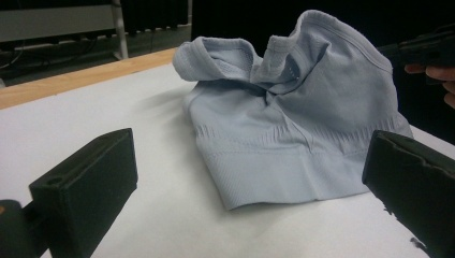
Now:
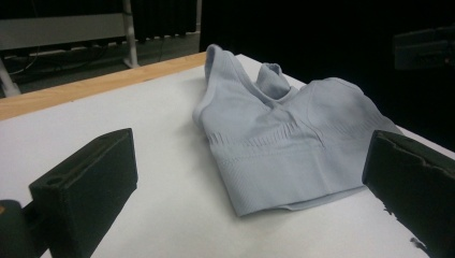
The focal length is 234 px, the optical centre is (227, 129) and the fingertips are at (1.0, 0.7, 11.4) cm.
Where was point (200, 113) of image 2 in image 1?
[188, 105]
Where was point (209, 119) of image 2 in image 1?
[197, 111]
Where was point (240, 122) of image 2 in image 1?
[229, 114]
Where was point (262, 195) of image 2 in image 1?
[251, 188]
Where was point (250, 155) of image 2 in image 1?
[237, 148]
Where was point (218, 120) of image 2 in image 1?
[205, 113]
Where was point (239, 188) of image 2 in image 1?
[227, 182]
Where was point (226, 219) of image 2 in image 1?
[217, 214]
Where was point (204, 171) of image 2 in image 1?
[192, 164]
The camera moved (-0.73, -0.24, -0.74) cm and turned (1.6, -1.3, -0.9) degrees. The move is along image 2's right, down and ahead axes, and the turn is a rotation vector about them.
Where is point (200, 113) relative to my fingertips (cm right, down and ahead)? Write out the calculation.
Same point in image 1: (188, 105)
Lens distortion: small
Corrected for the turn = (188, 105) rotated by (-1.6, 1.3, 0.9) degrees = (194, 111)
Disparity in x = 194 - 200 = -6 px, too small to triangulate
Depth by eye ≈ 30.4 cm
Right of the camera = (x - centre x) * depth / focal length = (200 - 227) * 30.4 / 234 = -3.5 cm
Down from the camera = (y - centre y) * depth / focal length = (113 - 129) * 30.4 / 234 = -2.1 cm
Offset = (right, down, depth) - fingertips = (-3.5, -2.1, 30.4) - (1.0, 0.7, 11.4) = (-4.5, -2.8, 19.0) cm
Between the fingers? no
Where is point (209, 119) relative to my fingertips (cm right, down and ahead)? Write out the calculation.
Same point in image 1: (197, 111)
Lens distortion: small
Corrected for the turn = (197, 111) rotated by (-1.6, 1.3, 0.9) degrees = (203, 117)
Disparity in x = 203 - 209 = -6 px, too small to triangulate
Depth by eye ≈ 28.9 cm
Right of the camera = (x - centre x) * depth / focal length = (209 - 227) * 28.9 / 234 = -2.2 cm
Down from the camera = (y - centre y) * depth / focal length = (119 - 129) * 28.9 / 234 = -1.2 cm
Offset = (right, down, depth) - fingertips = (-2.2, -1.2, 28.9) - (1.0, 0.7, 11.4) = (-3.2, -1.9, 17.5) cm
Between the fingers? no
